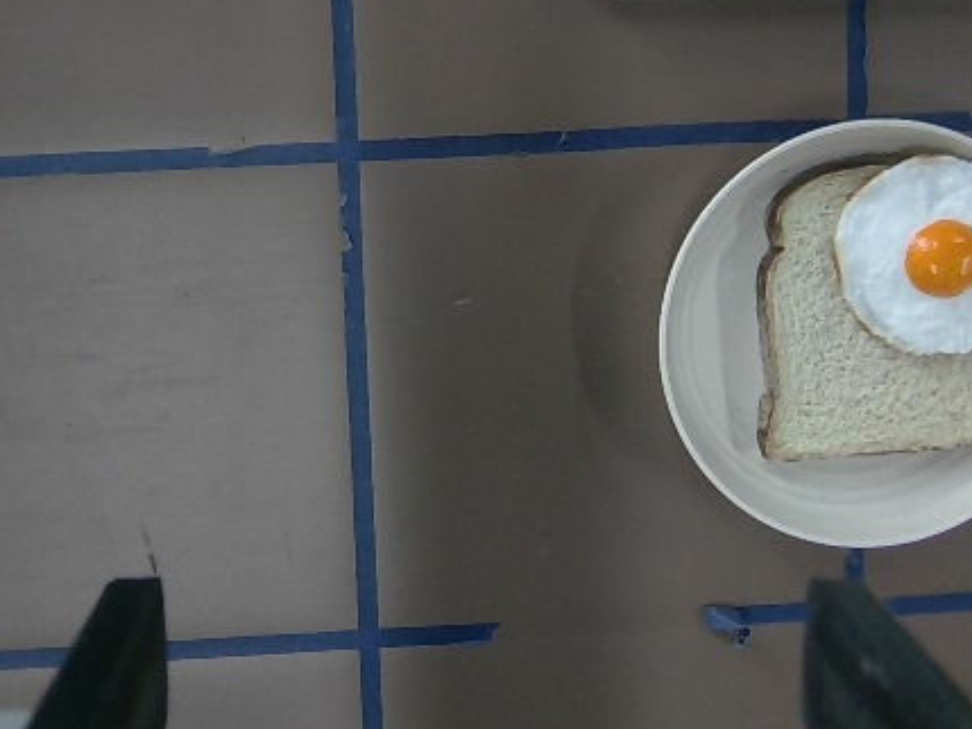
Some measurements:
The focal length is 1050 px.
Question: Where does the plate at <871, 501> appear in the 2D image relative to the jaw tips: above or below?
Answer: above

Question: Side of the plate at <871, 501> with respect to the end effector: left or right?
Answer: right

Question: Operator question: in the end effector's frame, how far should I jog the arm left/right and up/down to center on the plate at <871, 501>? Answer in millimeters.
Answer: 212 to the right; 111 down

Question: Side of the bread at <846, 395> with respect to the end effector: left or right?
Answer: right

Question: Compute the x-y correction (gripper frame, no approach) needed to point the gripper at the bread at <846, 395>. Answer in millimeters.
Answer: 194 to the right; 57 down

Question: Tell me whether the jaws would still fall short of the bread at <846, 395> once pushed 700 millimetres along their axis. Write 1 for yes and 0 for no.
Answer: 0

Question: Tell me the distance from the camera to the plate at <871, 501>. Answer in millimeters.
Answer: 501

